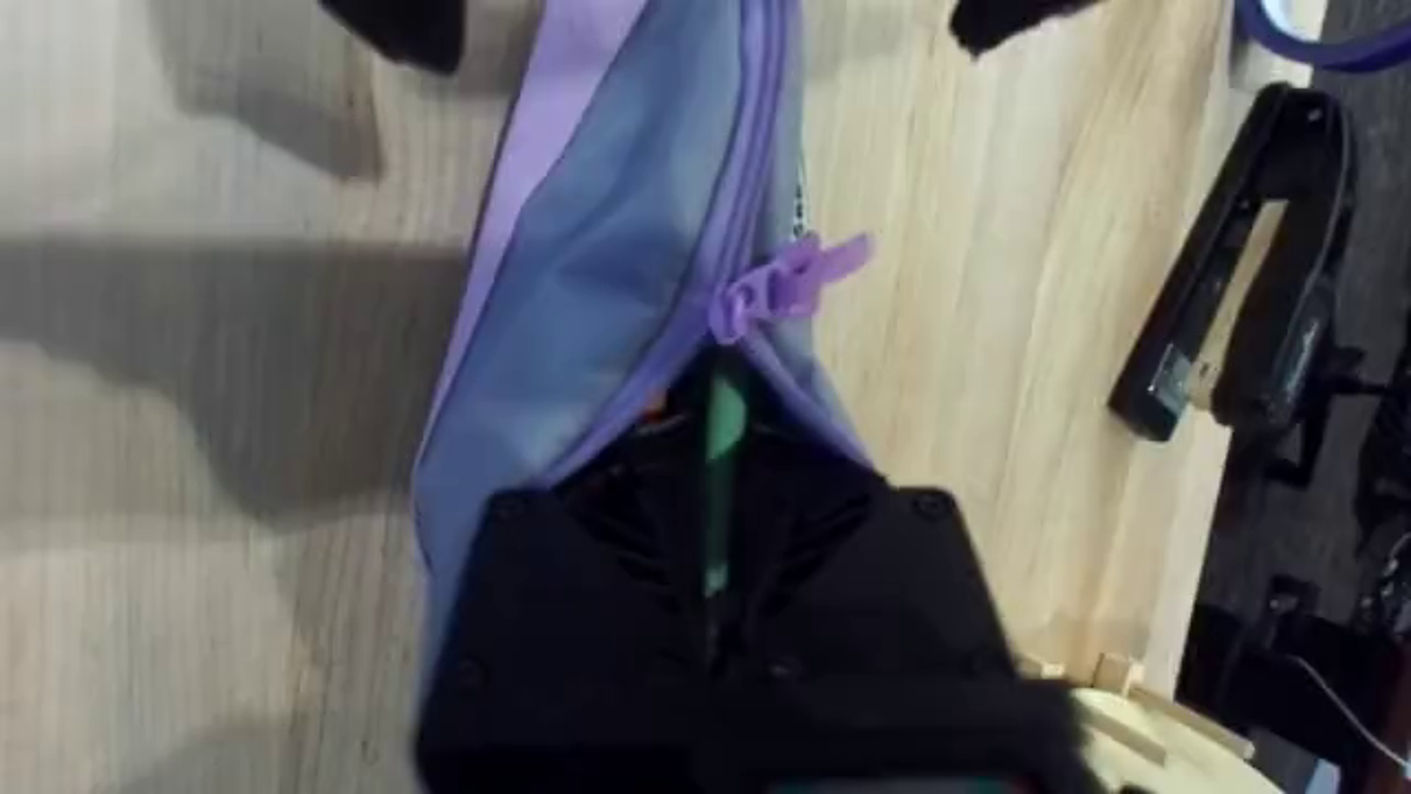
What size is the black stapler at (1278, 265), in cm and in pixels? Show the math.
True size ≈ 15.1 cm
Endpoints: (1208, 411), (1349, 121)
Apparent size = √((1349 - 1208)² + (411 - 121)²) = 322 px
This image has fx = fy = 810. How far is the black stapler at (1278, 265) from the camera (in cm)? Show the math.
Distance from the camera = focal length × true size / apparent size = 810 × 15.1 / 322 = 38.0 cm
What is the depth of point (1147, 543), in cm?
41.9
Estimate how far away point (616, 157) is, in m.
0.19
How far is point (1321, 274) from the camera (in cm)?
34.9
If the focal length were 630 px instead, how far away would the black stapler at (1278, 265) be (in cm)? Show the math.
Distance from the camera = focal length × true size / apparent size = 630 × 15.1 / 322 = 29.5 cm
